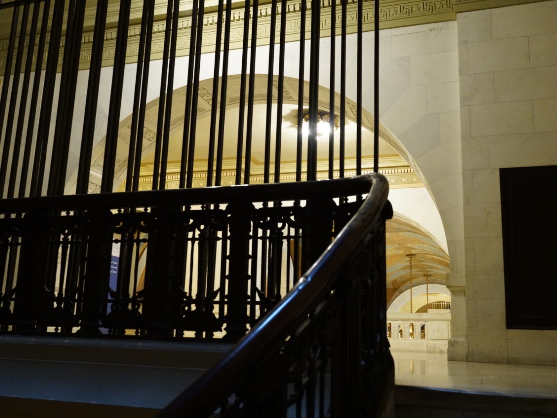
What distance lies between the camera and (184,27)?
8.52m

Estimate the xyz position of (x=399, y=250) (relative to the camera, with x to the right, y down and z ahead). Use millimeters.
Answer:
(3856, 1335, 18619)

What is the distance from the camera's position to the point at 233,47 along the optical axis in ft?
27.3

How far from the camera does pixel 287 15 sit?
26.6 ft

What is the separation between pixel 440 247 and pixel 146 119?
8.27m

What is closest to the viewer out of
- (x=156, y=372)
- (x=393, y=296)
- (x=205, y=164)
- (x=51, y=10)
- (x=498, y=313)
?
(x=156, y=372)

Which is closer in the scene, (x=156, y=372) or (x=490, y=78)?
(x=156, y=372)

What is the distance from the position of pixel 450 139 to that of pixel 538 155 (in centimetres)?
105

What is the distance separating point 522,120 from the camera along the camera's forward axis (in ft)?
21.6

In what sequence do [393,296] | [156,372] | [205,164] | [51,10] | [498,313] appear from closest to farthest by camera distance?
[156,372], [498,313], [51,10], [205,164], [393,296]

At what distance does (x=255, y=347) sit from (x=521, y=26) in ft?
21.6

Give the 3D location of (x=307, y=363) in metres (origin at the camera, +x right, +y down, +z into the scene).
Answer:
(0.09, 0.47, 1.77)

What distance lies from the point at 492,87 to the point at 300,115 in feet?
12.7

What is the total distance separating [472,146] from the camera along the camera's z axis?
22.0 ft

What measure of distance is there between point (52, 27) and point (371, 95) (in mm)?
4197

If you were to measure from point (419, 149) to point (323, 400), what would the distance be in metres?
5.73

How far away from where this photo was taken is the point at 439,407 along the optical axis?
2.66 m

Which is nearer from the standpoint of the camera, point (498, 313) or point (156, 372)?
point (156, 372)

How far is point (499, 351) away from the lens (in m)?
6.09

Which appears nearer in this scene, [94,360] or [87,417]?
[87,417]

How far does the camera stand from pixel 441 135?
713cm

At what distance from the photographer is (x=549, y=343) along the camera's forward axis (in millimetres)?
5965

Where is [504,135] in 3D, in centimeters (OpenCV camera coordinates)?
(256, -83, 663)
